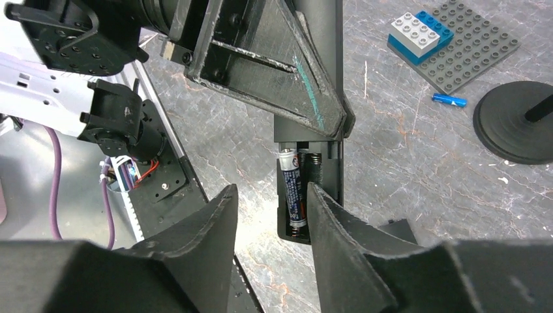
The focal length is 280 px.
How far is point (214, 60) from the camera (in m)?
0.15
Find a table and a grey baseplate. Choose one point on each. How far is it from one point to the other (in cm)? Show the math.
Table: pixel (404, 163), depth: about 38.9 cm
Grey baseplate: pixel (469, 52), depth: about 41.2 cm
Offset in the image plane: about 19.6 cm
Depth offset = 41.2 - 38.9 = 2.3 cm
Straight-line distance = sqrt(offset in the image plane^2 + depth offset^2) = sqrt(19.6^2 + 2.3^2) = 19.7 cm
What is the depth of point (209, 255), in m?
0.08
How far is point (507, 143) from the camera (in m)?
0.35
